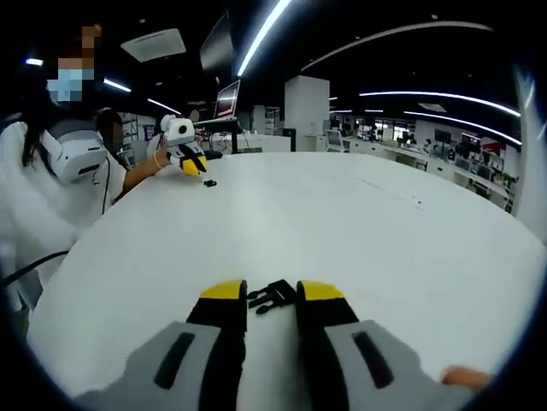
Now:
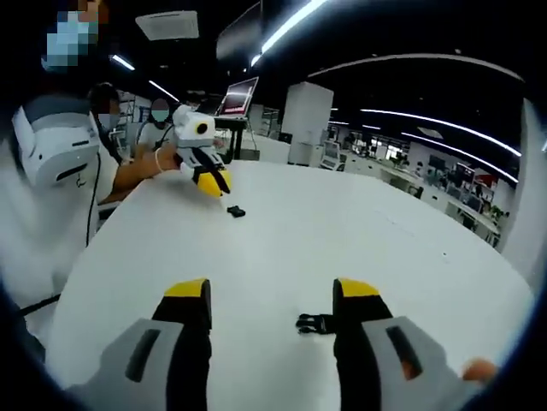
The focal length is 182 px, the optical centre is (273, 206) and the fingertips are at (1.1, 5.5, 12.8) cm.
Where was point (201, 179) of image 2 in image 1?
[184, 165]
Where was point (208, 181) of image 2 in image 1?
[189, 165]
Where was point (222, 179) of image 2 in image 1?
[200, 162]
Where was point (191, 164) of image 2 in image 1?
[177, 156]
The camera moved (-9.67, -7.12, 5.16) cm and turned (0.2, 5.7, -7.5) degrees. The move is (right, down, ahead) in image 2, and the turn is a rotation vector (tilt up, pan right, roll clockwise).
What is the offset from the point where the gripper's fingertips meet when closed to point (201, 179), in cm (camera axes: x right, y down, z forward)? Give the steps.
Same point in image 1: (184, 165)
Lens distortion: too large to triangulate
Depth by eye ≈ 29.0 cm
Right of the camera ≈ -12.2 cm
Down from the camera ≈ -4.6 cm
From the fingertips = (right, down, depth) − fingertips = (-12.2, -4.6, 29.0) − (1.1, 5.5, 12.8) = (-13.3, -10.1, 16.2) cm
If I closed now, would that point be between the fingertips? no
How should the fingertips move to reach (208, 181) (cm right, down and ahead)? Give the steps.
Same point in image 1: (189, 165)
Lens distortion: too large to triangulate
Depth by eye ≈ 29.1 cm
Right of the camera ≈ -10.9 cm
Down from the camera ≈ -4.3 cm
From the fingertips = (right, down, depth) − fingertips = (-10.9, -4.3, 29.1) − (1.1, 5.5, 12.8) = (-12.0, -9.8, 16.3) cm
If I closed now, would that point be between the fingertips? no
